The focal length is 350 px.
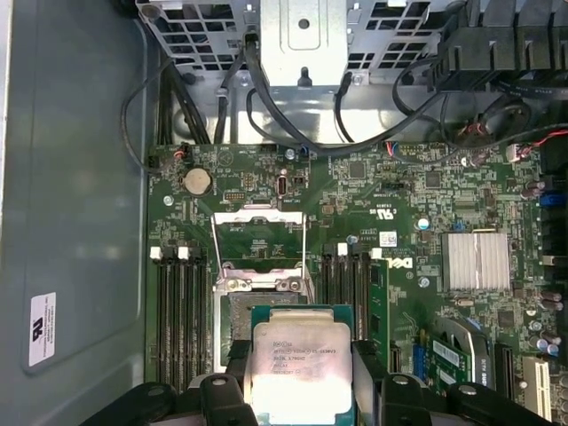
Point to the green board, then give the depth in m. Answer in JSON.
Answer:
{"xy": [373, 204], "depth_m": 0.270}

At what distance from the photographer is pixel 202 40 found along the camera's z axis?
24.2 centimetres

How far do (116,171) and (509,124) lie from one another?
0.956 ft

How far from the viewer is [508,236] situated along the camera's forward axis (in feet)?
0.871

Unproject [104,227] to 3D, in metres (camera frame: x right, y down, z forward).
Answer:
(-0.108, 0.007, 0.214)

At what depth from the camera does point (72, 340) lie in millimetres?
180

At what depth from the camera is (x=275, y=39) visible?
19.5cm

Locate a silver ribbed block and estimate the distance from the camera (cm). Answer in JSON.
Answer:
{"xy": [478, 261], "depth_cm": 25.5}

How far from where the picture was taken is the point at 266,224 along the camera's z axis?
0.269 m

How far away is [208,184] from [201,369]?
0.139m

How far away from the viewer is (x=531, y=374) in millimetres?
252

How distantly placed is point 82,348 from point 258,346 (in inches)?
4.14

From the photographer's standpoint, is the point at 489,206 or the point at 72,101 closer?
the point at 72,101

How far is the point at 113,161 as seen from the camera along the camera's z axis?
0.224 metres

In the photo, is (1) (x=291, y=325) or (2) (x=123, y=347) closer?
(1) (x=291, y=325)

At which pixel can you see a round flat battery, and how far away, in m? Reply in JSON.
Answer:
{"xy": [196, 182], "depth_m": 0.267}

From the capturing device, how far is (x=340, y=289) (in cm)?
26.2

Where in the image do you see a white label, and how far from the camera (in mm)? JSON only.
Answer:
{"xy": [41, 329], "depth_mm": 158}

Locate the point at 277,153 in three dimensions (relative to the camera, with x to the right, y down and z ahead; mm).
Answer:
(-4, -50, 274)

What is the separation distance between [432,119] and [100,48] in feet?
0.757

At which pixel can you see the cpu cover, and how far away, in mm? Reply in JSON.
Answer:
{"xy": [259, 214], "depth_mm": 222}
